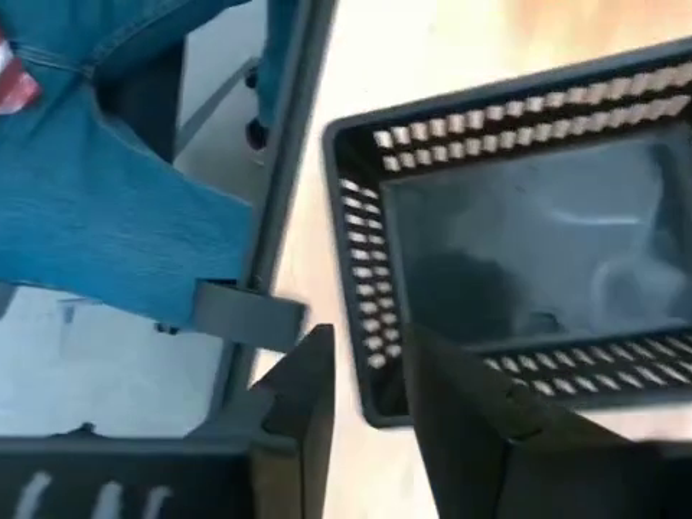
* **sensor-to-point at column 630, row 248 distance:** 0.20 m.
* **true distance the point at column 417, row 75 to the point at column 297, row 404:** 0.19 m.
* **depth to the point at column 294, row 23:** 0.23 m.
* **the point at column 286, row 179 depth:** 0.23 m.
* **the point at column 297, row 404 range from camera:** 0.07 m.
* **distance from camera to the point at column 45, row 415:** 1.11 m.
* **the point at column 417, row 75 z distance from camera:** 0.22 m.
